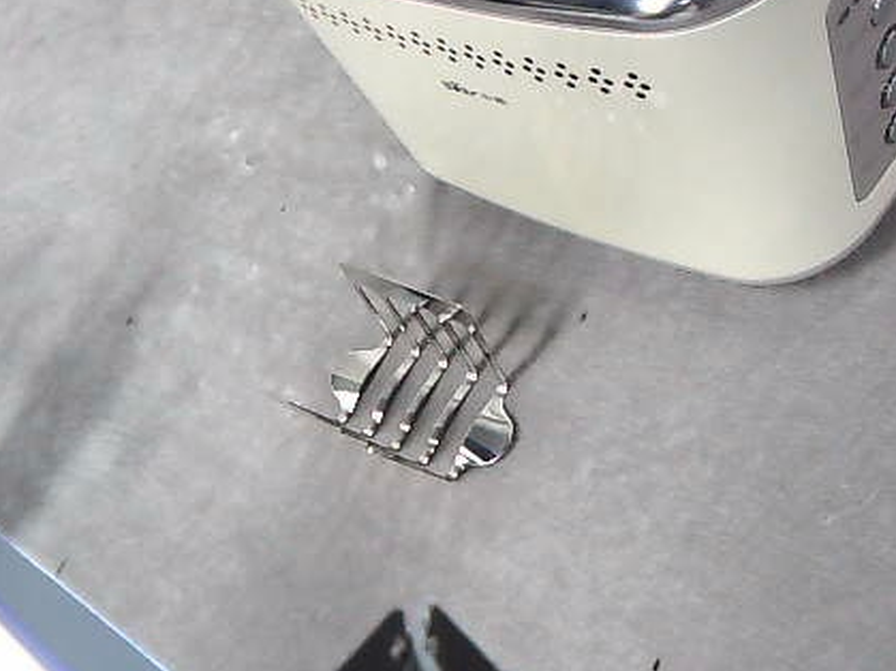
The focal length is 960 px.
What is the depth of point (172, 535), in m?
0.53
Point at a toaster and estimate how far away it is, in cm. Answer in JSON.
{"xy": [657, 88], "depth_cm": 30.3}
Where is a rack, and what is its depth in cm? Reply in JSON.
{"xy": [420, 377], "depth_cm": 48.4}
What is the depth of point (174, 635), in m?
0.50
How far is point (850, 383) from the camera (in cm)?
38.8
